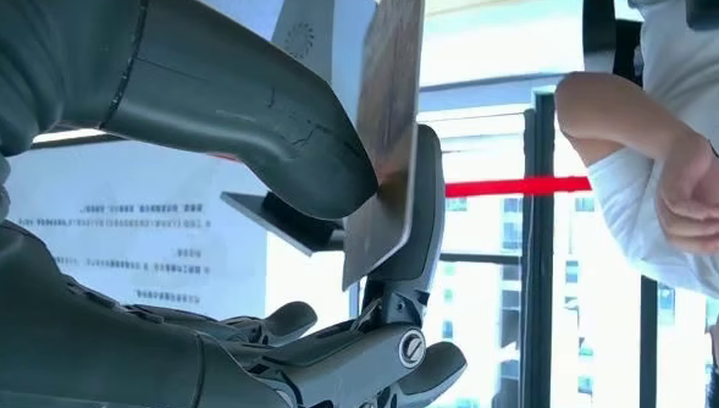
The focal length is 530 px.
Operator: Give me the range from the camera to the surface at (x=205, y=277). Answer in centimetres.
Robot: 335.6 cm
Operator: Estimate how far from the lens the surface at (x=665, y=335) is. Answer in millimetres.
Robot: 3039 mm
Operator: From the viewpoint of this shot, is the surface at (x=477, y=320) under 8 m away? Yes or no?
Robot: yes
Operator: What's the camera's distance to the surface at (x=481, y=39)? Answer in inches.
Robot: 103.3 in
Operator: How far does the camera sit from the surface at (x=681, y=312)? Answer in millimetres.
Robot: 3007 mm
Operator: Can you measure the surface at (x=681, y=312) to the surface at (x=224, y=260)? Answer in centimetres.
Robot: 277.4 cm
